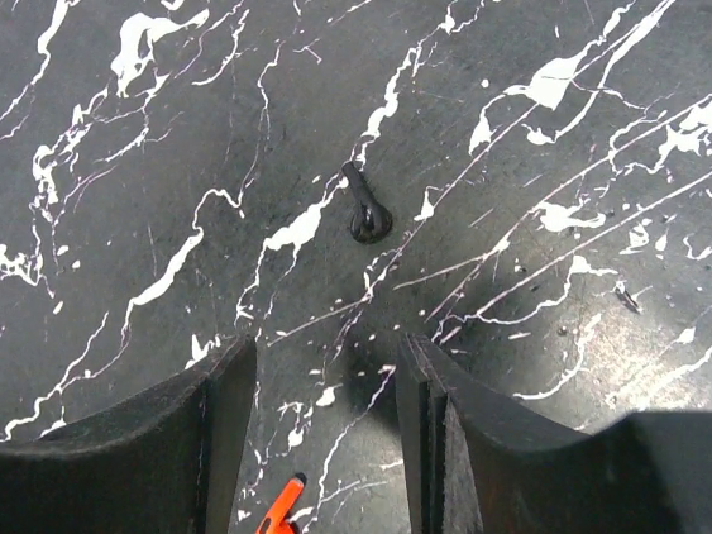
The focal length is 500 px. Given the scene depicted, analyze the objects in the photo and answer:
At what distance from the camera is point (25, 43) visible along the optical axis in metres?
0.262

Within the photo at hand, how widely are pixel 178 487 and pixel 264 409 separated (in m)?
0.132

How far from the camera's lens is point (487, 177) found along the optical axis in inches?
7.23

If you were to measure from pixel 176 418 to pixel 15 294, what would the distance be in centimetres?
22.7

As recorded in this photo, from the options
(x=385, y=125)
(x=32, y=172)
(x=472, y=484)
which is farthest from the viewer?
(x=32, y=172)

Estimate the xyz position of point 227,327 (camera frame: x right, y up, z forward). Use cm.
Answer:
(-5.5, -2.6, 21.3)

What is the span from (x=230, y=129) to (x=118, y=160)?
2.46 inches

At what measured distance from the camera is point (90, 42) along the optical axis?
0.248m

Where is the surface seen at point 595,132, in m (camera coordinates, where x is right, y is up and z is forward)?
(0.083, 0.047, 0.174)

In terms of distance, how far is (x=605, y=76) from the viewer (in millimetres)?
174

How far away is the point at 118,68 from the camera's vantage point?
241 millimetres

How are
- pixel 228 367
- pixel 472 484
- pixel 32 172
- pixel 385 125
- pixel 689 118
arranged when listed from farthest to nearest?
1. pixel 32 172
2. pixel 385 125
3. pixel 689 118
4. pixel 228 367
5. pixel 472 484

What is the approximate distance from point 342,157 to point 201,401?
5.22 inches

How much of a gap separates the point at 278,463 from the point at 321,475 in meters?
0.019

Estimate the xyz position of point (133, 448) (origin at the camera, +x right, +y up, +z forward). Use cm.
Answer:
(-2.8, -2.3, 6.2)

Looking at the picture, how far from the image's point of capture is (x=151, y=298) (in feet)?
0.743

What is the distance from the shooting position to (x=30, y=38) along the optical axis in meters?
0.261

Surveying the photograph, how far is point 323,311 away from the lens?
200 millimetres

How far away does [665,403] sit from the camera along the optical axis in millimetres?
159

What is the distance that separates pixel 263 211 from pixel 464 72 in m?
0.097

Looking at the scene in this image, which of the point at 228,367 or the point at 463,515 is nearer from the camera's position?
the point at 463,515

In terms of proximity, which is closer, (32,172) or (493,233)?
(493,233)

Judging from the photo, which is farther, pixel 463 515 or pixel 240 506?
pixel 240 506
